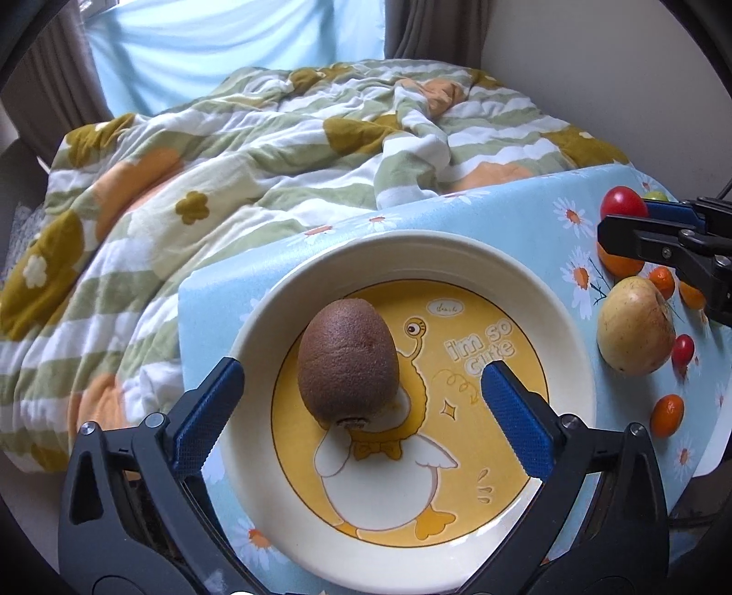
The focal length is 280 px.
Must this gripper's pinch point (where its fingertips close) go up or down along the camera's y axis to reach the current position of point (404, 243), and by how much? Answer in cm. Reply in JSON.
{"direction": "up", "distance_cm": 5.7}

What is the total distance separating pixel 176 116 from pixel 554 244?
74.2cm

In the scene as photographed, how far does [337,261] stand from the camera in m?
0.158

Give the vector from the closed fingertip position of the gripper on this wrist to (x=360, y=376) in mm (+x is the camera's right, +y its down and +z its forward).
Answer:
(-1, 7, -14)

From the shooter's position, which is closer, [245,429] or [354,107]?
[245,429]

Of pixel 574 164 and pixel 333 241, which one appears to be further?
pixel 574 164

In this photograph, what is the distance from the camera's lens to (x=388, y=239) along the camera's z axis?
0.530ft

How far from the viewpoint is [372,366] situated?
0.120 meters

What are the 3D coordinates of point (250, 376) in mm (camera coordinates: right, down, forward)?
(-58, 49, 130)

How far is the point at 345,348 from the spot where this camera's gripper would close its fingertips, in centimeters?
1.3

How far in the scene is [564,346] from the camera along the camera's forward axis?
0.133m

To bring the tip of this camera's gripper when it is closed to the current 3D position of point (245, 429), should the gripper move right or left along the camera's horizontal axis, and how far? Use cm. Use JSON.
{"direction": "left", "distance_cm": 5.8}

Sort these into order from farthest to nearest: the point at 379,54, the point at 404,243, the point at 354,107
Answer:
1. the point at 379,54
2. the point at 354,107
3. the point at 404,243

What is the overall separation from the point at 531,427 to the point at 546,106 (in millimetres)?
1224

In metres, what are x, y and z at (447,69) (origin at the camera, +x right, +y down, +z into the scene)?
(0.320, -0.816, 0.832)

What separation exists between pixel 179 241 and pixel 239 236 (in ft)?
0.415

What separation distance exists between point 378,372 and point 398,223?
12.9cm

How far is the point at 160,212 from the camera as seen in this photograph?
1.348 ft

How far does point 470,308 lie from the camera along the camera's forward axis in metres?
0.168

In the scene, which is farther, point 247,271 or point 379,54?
point 379,54

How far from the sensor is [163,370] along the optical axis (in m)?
0.295

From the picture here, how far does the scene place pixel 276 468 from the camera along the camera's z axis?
0.118 metres

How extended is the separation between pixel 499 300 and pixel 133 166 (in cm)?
68.5

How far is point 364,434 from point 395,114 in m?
0.681

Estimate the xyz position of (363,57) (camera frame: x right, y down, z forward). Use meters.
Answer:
(-0.002, -1.095, 1.069)

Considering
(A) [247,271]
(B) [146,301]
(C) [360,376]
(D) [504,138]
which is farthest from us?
(D) [504,138]

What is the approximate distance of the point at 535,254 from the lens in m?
0.200
